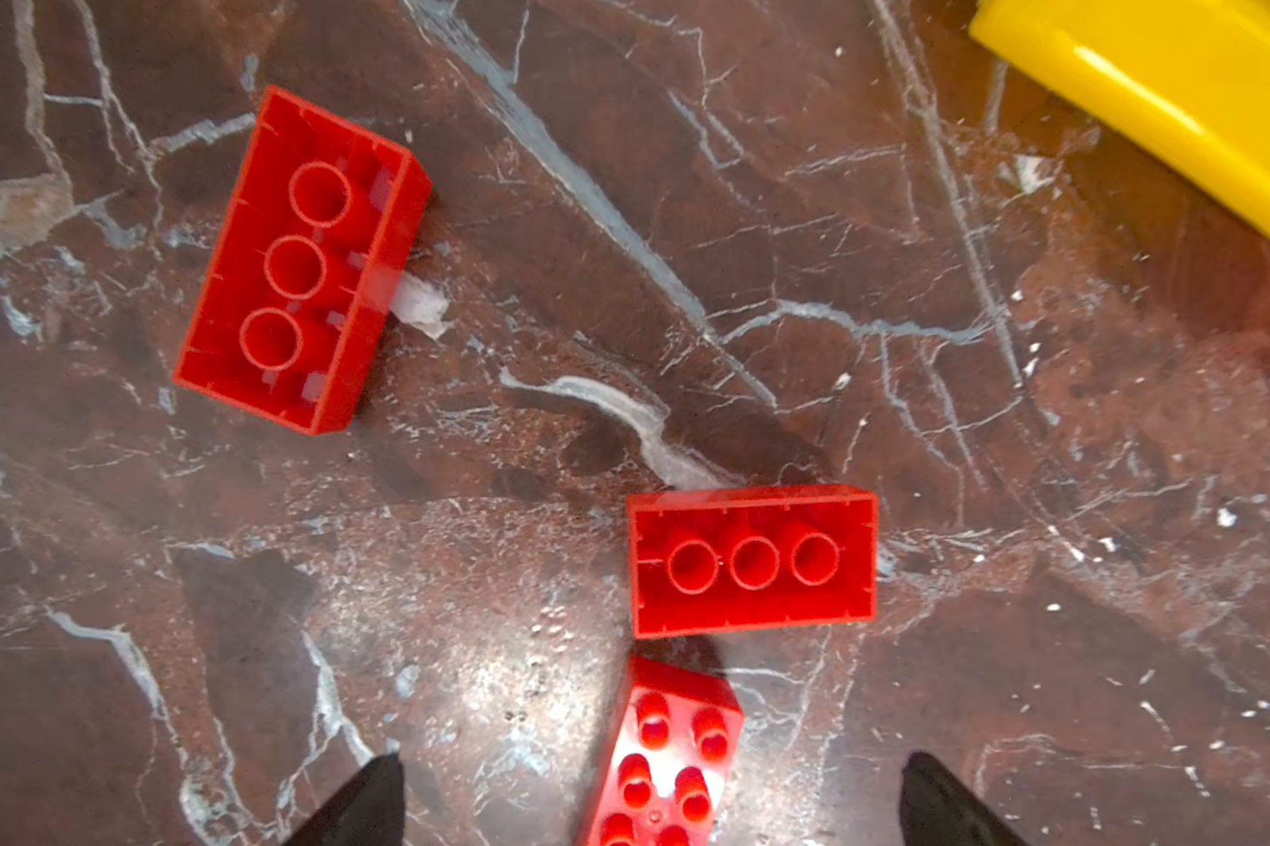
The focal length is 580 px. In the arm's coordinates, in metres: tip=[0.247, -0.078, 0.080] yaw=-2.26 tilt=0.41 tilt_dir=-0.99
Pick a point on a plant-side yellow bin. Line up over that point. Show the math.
Plant-side yellow bin: pixel (1224, 96)
Where the gripper would land: (610, 625)
Error right in the picture ≈ 0.139 m
Error up in the picture ≈ 0.126 m
Picture right, in the arm's axes = (cos(yaw), sin(yaw)) = (cos(-2.26), sin(-2.26)) = (-0.636, -0.772)
Picture up, in the arm's axes = (-sin(yaw), cos(yaw)) = (0.772, -0.636)
Move = error right * picture right + error up * picture up = 0.139 * (-0.636, -0.772) + 0.126 * (0.772, -0.636) = (0.009, -0.187) m
New position = tip + move = (0.247, -0.078) + (0.009, -0.187) = (0.256, -0.265) m
Length of the move = sqrt(0.009^2 + (-0.187)^2) = 0.187 m
Lined up before moving (within 0.02 m)? 0.187 >= 0.02, so no
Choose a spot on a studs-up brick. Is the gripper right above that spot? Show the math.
Studs-up brick: pixel (655, 802)
Where the gripper would land: (610, 625)
Error right in the picture ≈ 0.010 m
Error up in the picture ≈ -0.039 m
Picture right, in the arm's axes = (cos(yaw), sin(yaw)) = (cos(-2.26), sin(-2.26)) = (-0.636, -0.772)
Picture up, in the arm's axes = (-sin(yaw), cos(yaw)) = (0.772, -0.636)
Move = error right * picture right + error up * picture up = 0.010 * (-0.636, -0.772) + (-0.039) * (0.772, -0.636) = (-0.036, 0.017) m
New position = tip + move = (0.247, -0.078) + (-0.036, 0.017) = (0.211, -0.061) m
Length of the move = sqrt((-0.036)^2 + 0.017^2) = 0.040 m
Lined up (within 0.02 m)? 0.040 >= 0.02, so no
